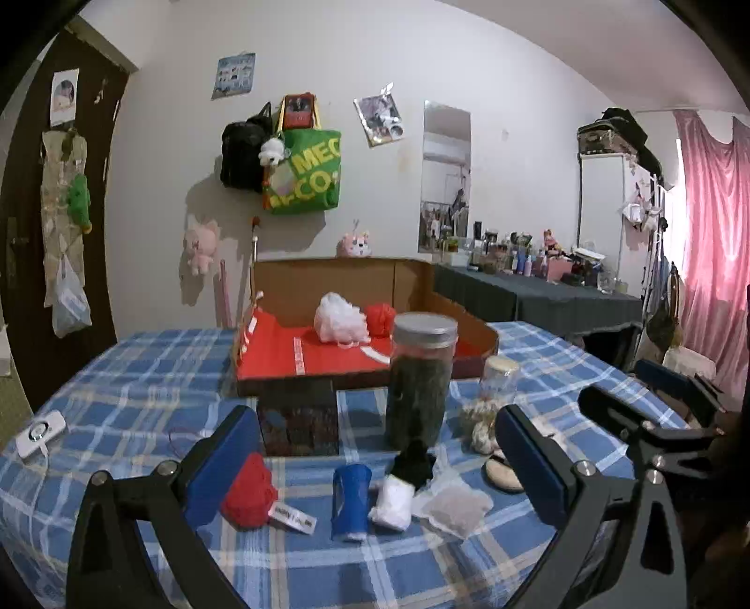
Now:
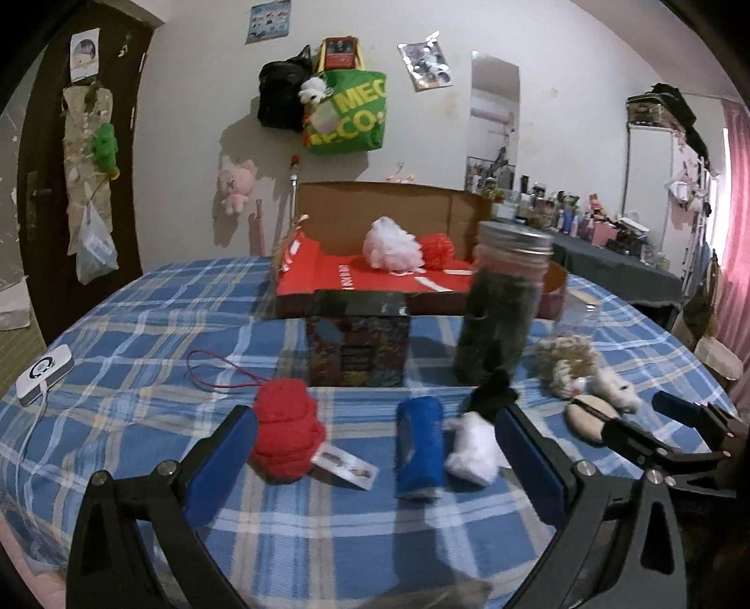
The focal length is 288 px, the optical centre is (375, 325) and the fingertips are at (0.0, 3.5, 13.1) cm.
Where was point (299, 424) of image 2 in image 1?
[257, 488]
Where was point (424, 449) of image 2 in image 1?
[351, 505]
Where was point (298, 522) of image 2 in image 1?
[262, 557]
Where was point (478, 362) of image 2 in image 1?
[403, 430]
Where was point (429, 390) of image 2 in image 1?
[360, 457]
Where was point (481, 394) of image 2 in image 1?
[401, 459]
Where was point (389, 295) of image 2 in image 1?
[322, 384]
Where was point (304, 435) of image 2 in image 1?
[261, 496]
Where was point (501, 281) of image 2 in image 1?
[411, 370]
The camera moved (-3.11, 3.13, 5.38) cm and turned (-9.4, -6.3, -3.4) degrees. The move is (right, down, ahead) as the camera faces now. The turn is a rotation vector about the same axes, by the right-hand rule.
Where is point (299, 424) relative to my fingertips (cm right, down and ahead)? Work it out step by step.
Same point in image 1: (257, 488)
Lens distortion: too large to triangulate
Depth ~ 14.4 cm
Right of the camera ~ -4.1 cm
Down from the camera ~ 5.3 cm
From the fingertips = (right, down, depth) - fingertips = (-4.1, 5.3, 14.4) - (0.0, 3.5, 13.1) = (-4.1, 1.8, 1.3) cm
Between the fingers? no
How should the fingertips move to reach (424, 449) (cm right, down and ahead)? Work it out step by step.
Same point in image 1: (351, 505)
Lens distortion: too large to triangulate
Depth ~ 15.0 cm
Right of the camera ~ 2.8 cm
Down from the camera ~ 7.0 cm
From the fingertips = (right, down, depth) - fingertips = (2.8, 7.0, 15.0) - (0.0, 3.5, 13.1) = (2.8, 3.5, 1.9) cm
Between the fingers? no
